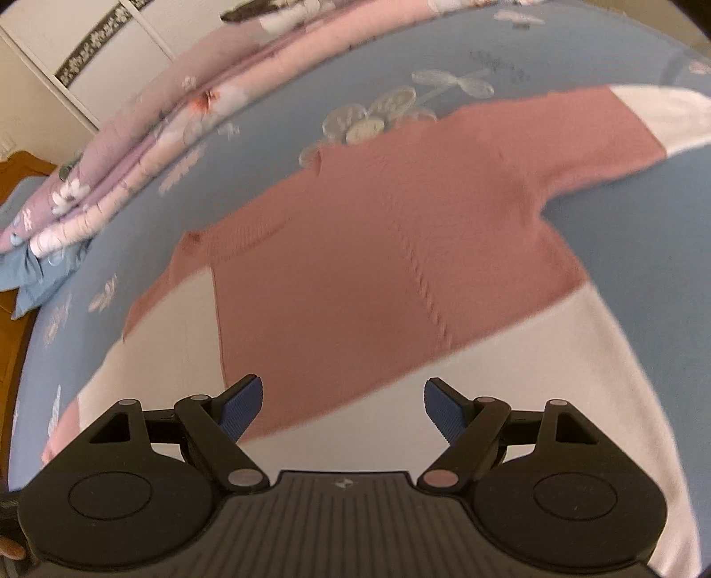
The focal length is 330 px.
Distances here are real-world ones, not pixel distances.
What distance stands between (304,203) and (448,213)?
15.2 cm

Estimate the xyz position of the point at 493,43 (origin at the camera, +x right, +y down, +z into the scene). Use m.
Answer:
(0.240, -0.423, 0.365)

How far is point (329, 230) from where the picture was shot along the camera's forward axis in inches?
11.67

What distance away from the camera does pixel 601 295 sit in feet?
0.554

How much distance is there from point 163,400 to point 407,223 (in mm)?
292

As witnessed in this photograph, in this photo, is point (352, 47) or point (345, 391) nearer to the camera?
point (345, 391)

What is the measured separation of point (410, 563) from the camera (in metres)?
0.038

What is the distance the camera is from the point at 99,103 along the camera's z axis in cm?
151.5

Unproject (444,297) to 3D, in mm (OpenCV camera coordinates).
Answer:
(68, -6, 220)

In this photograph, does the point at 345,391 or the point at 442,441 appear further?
the point at 345,391

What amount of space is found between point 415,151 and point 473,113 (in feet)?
0.268

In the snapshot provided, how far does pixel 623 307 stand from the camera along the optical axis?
15.8 cm

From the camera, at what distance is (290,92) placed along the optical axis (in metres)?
0.562

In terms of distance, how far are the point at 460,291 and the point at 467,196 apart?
0.286 feet

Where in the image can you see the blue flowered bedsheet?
(644,213)

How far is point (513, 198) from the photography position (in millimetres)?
225

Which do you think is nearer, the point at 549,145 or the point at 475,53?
the point at 549,145

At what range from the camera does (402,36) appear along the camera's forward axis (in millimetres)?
504
